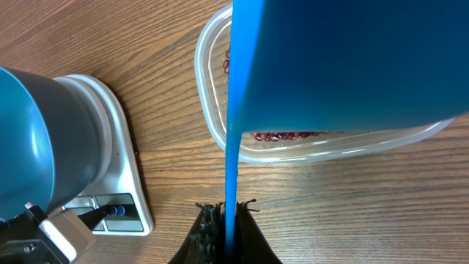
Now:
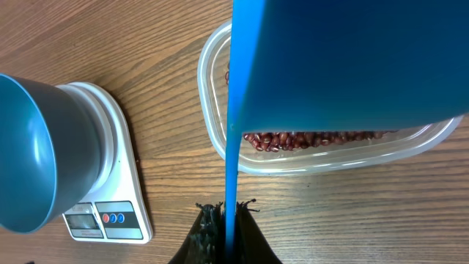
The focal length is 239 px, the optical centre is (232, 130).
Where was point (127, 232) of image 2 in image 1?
[127, 224]
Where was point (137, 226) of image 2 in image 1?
[137, 219]
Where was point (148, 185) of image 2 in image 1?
[147, 178]
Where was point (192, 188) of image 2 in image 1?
[192, 179]
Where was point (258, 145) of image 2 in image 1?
[257, 135]
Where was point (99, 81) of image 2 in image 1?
[96, 73]
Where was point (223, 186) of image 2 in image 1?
[222, 178]
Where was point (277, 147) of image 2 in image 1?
[276, 136]
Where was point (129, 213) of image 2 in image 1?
[129, 206]
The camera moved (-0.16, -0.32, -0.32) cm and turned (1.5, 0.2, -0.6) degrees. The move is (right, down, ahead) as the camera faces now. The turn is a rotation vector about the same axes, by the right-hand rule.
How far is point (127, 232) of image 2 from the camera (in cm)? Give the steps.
Same point in image 1: (127, 224)
Lens distortion: small
Without the rotation = (127, 224) rotated by (-1.5, -0.2, 0.6) degrees = (124, 230)
Disparity in x = 124 - 127 = -3 px, too small to triangulate
Depth by eye: about 30.8 cm
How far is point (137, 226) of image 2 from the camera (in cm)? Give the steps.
Same point in image 1: (137, 219)
Lens distortion: small
Without the rotation = (137, 219) rotated by (-1.5, -0.2, 0.6) degrees = (134, 225)
Disparity in x = 134 - 137 = -3 px, too small to triangulate
Depth by eye: about 29.9 cm
